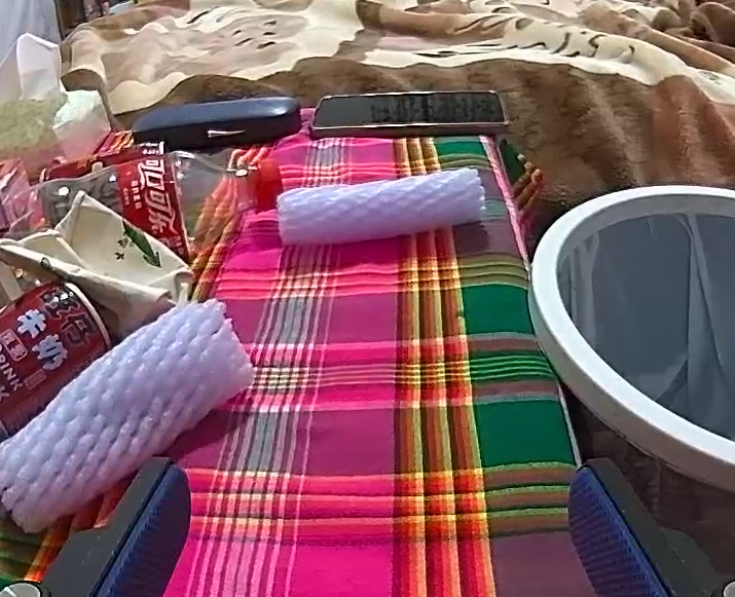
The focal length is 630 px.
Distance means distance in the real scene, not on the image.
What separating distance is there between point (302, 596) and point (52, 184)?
26.4cm

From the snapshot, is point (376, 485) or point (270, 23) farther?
point (270, 23)

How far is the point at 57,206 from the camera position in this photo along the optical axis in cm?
31.3

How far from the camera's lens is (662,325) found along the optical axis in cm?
39.2

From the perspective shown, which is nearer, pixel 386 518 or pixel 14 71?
pixel 386 518

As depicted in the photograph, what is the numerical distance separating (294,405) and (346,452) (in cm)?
3.4

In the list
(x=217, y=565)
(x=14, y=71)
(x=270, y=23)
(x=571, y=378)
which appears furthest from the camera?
(x=270, y=23)

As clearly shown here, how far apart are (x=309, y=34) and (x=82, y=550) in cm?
112.9

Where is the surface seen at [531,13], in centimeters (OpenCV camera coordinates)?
(32.1, -56.0, 112.9)

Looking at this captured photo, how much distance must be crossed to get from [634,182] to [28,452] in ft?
2.06

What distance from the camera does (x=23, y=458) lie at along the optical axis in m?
0.19

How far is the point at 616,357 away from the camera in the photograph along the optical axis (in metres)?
0.39

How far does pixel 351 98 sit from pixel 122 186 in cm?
27.0

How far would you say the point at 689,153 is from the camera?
647 mm

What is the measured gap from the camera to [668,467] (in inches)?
8.19

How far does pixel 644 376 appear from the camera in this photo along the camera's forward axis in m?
0.41

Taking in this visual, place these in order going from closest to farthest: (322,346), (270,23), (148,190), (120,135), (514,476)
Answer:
(514,476)
(322,346)
(148,190)
(120,135)
(270,23)

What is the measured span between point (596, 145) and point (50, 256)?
0.58 metres

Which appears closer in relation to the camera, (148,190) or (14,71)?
(148,190)

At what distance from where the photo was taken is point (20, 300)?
0.776ft

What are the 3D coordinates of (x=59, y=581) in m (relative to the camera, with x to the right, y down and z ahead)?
(-0.044, 0.040, 0.076)

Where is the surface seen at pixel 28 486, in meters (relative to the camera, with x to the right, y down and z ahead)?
(-0.115, 0.063, 0.187)

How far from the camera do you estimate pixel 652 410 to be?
0.688 ft
